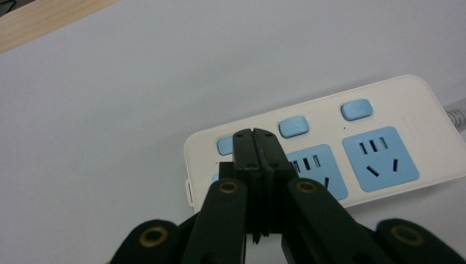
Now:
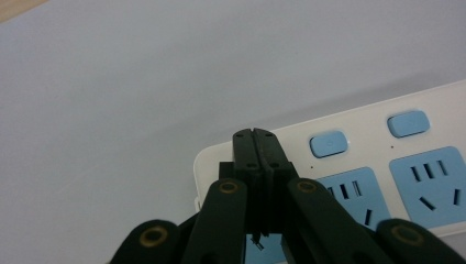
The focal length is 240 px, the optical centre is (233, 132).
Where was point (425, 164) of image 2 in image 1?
[371, 140]
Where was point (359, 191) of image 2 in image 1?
[319, 164]
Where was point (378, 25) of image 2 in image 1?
[339, 40]
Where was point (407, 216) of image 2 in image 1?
[357, 182]
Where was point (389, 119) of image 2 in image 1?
[342, 106]
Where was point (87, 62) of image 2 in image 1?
[97, 72]
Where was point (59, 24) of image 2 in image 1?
[76, 43]
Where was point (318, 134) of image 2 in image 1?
[285, 120]
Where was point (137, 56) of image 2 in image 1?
[141, 67]
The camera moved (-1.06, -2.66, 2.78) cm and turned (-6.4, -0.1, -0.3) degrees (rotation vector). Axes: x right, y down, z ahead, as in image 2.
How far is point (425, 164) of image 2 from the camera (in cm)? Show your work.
In image 1: (371, 140)
Lens distortion: small
Corrected for the turn = (371, 140) rotated by (6.4, 0.1, 0.3) degrees = (372, 114)
Shift in x = 372 - 425 = -53 px
Pixels from centre = 372 - 233 = 139 px
Depth = (focal length × move right - pixels from centre × move ahead) / shift = (240 × (-1.06) - 139 × 2.78) / (-53) = (-254.4 - 386.42) / (-53) = -640.82 / (-53) = 12.1 cm
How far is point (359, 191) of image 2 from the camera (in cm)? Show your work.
In image 1: (319, 164)
Lens distortion: small
Corrected for the turn = (319, 164) rotated by (6.4, 0.1, 0.3) degrees = (319, 137)
Shift in y = 137 - 191 = -54 px
Pixels from centre = 137 - 132 = 5 px
Depth = (focal length × move down - pixels from centre × move ahead) / shift = (240 × (-2.66) - 5 × 2.78) / (-54) = (-638.4 - 13.9) / (-54) = -652.3 / (-54) = 12.1 cm
